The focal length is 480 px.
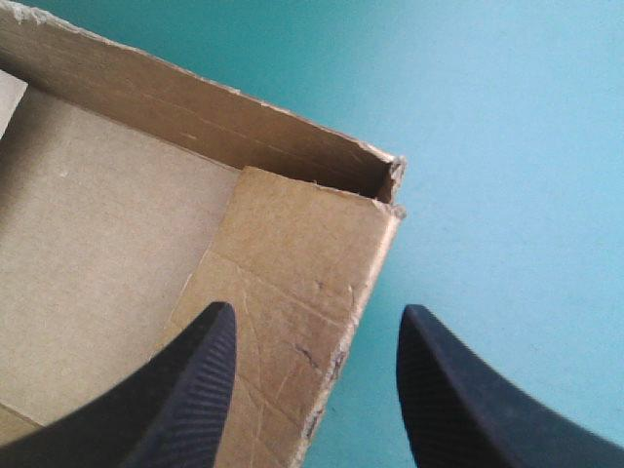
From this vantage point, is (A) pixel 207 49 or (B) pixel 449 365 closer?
(B) pixel 449 365

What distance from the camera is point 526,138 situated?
0.906 feet

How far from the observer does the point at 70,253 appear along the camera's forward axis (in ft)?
0.937

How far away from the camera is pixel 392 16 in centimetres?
29.3

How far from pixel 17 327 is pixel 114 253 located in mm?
70

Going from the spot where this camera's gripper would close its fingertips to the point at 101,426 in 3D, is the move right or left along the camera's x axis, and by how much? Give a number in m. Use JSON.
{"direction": "left", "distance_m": 0.031}

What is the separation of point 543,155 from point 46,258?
0.293m

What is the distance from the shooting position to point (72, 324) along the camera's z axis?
0.280 metres

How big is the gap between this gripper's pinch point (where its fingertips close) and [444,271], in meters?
0.164

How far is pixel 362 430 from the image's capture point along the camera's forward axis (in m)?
0.263

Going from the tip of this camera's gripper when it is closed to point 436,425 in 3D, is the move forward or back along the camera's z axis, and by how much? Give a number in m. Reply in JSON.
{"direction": "back", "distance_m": 0.032}

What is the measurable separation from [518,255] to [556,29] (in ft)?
0.440

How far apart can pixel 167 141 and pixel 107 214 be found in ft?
0.181

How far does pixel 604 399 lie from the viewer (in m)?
0.254

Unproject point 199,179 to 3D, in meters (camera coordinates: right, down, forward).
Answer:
(-0.066, -0.019, 0.285)

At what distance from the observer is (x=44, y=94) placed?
300mm

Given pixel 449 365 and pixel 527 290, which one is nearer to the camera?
pixel 449 365

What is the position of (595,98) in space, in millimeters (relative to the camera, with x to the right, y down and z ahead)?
(161, -64, 275)

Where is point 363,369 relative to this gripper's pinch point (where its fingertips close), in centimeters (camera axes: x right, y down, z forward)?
(2.8, 5.5, 14.5)

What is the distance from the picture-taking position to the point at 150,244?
0.926ft

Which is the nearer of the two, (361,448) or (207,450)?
(207,450)

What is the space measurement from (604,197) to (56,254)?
1.029 ft

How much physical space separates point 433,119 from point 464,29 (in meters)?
0.058

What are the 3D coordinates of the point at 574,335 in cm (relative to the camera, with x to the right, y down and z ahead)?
(14.1, 6.7, 26.0)

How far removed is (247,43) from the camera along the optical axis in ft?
0.985
